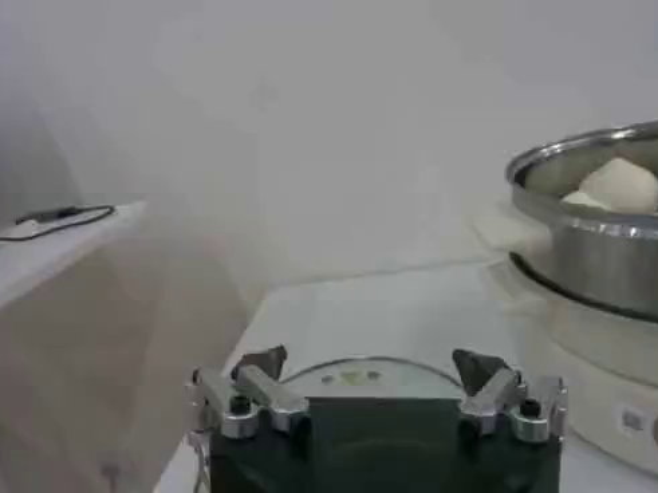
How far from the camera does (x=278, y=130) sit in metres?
0.724

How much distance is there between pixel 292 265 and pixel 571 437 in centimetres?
53.1

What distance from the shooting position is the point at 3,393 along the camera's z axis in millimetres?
1096

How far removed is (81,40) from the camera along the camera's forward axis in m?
0.738

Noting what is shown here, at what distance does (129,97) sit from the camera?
2.482ft

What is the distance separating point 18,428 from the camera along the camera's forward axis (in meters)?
1.136

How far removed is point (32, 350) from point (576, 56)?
47.38 inches

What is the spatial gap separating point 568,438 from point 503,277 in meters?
0.154

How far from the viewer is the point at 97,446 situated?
3.641ft

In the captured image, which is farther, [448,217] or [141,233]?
[141,233]

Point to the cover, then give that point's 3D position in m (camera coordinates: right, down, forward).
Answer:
(355, 375), at (0.032, 0.151, 0.514)

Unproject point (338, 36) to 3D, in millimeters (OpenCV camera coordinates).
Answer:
(15, -310, 651)

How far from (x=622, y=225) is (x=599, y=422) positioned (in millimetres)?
177

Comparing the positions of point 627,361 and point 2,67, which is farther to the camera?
point 2,67

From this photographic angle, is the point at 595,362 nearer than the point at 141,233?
Yes

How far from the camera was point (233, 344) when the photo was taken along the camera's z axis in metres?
0.906

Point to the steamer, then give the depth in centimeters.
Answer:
(649, 253), 25.4 centimeters

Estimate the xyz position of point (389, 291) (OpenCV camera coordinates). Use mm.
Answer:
(97, 71, 701)

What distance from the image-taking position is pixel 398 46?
0.638m
